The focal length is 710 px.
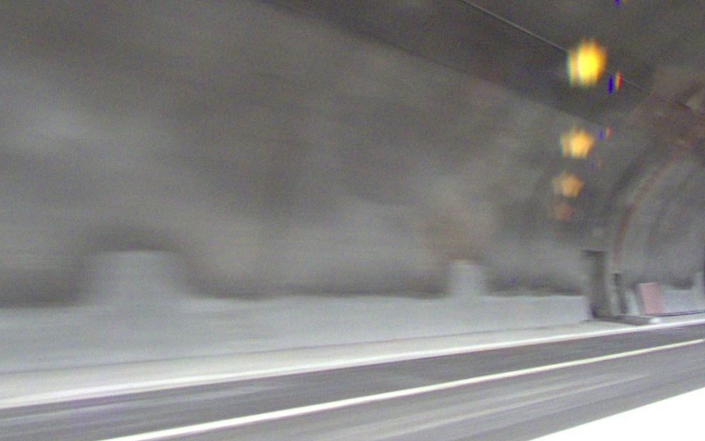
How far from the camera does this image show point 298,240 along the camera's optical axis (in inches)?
537

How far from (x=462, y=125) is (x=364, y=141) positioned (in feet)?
9.59

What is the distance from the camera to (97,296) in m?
10.0

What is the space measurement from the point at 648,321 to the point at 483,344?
1039 cm

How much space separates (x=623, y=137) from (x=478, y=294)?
6807 mm

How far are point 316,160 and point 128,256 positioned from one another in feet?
14.5

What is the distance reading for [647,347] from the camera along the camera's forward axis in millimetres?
16311

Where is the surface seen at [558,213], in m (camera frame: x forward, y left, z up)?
(21.94, -5.75, 0.14)

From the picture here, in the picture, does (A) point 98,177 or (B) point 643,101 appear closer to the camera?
(A) point 98,177

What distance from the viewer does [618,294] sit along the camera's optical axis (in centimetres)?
2574

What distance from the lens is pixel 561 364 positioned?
41.8 ft

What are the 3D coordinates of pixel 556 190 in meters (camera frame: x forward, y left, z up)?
(21.18, -5.48, 0.75)

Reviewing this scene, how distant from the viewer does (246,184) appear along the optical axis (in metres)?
12.4

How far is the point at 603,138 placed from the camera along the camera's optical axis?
21.2m

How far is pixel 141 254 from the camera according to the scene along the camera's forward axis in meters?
10.8

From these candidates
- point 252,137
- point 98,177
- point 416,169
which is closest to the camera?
point 98,177

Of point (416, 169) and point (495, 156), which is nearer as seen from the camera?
point (416, 169)

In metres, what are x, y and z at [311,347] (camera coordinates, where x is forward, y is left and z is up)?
(12.85, 0.74, -2.22)

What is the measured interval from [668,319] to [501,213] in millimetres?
9443

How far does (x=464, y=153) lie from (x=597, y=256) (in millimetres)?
10535

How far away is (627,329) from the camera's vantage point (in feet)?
70.7

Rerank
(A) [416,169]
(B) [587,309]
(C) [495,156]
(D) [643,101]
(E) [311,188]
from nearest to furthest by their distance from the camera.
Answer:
(E) [311,188] < (A) [416,169] < (C) [495,156] < (D) [643,101] < (B) [587,309]

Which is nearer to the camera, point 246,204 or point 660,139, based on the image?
point 246,204
